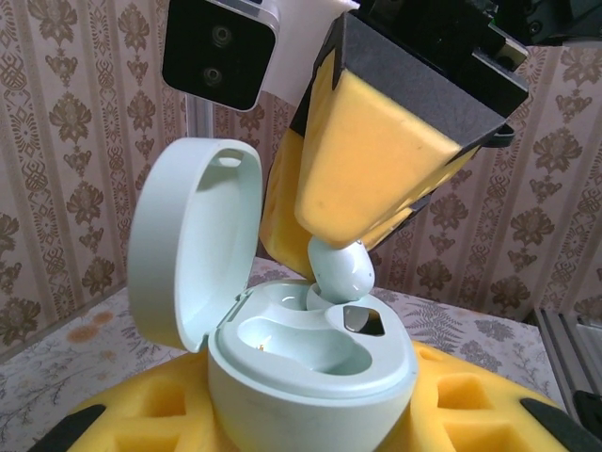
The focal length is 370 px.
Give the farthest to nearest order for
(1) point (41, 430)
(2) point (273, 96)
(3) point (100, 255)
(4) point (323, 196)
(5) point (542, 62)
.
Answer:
(2) point (273, 96), (3) point (100, 255), (5) point (542, 62), (1) point (41, 430), (4) point (323, 196)

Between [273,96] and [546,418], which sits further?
[273,96]

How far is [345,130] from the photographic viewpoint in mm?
86

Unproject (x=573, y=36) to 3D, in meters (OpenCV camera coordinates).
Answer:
(0.133, -0.094, 0.180)

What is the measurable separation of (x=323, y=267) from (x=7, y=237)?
22.59 inches

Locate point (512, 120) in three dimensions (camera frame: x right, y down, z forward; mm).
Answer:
(343, -175, 599)

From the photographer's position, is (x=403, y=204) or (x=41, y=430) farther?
(x=41, y=430)

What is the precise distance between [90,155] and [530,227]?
0.76m

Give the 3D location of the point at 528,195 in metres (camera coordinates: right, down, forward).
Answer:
(0.386, -0.054, 0.626)

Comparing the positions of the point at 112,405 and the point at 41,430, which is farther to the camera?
the point at 41,430

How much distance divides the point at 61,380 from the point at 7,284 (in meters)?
0.16

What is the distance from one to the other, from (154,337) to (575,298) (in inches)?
30.93

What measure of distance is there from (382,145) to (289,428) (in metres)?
0.06

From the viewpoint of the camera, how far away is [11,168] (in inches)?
19.00

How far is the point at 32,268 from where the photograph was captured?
0.53 metres

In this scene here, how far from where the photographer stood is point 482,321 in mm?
635

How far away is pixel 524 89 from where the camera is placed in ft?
0.39

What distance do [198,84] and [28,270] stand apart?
0.53 metres

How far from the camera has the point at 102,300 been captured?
0.64 metres

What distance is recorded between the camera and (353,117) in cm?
8.6

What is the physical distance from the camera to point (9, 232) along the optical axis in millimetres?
495

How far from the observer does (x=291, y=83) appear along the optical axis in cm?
17.0

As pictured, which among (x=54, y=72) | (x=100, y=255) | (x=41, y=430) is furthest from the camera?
(x=100, y=255)
